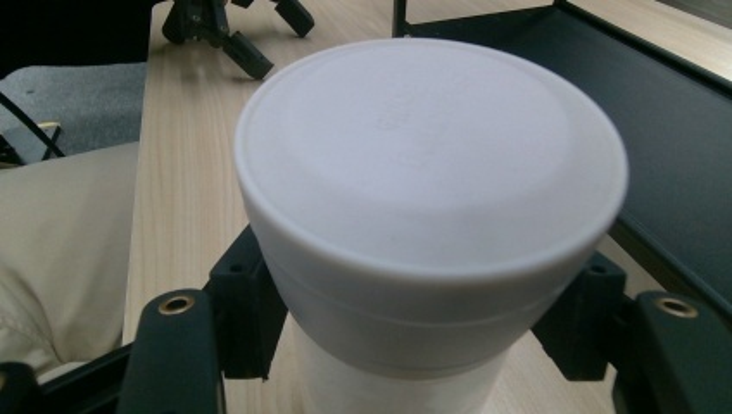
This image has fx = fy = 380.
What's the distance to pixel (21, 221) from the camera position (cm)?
27.3cm
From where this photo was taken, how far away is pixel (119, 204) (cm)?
29.1cm
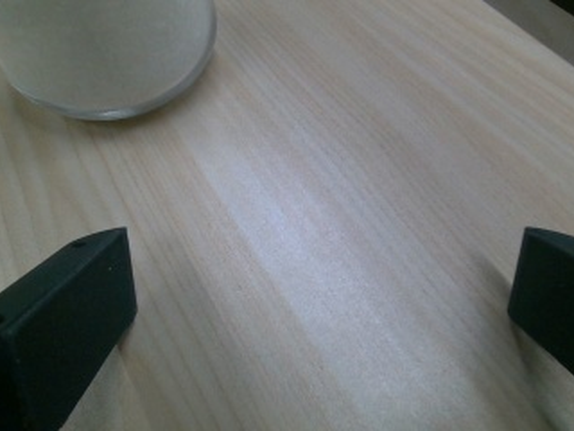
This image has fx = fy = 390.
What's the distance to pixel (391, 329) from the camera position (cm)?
11.1cm
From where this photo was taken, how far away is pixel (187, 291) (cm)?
11.4cm
